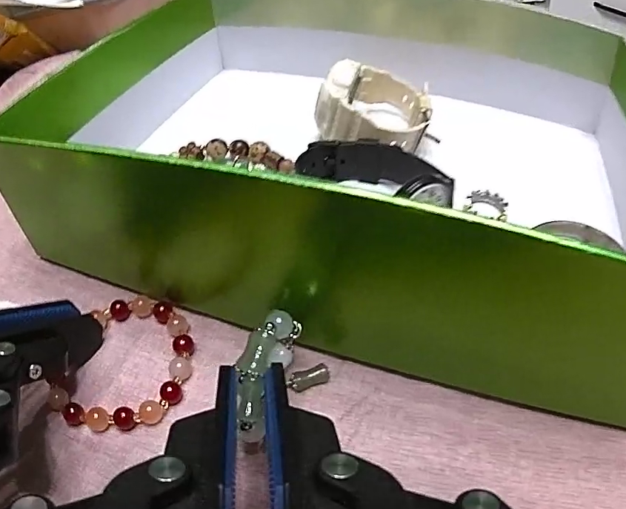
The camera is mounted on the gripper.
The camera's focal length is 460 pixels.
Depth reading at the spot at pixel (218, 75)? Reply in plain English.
It's roughly 31.4cm from the lens.
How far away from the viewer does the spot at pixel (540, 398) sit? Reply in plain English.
Estimated at 13.3cm.
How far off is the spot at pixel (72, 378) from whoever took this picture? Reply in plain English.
15.1cm or so.
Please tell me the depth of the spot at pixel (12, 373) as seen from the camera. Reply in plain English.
Its depth is about 10.6cm.
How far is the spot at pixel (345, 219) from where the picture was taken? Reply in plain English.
Maybe 10.9cm.
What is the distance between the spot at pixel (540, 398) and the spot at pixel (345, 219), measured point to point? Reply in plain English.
~9.1cm
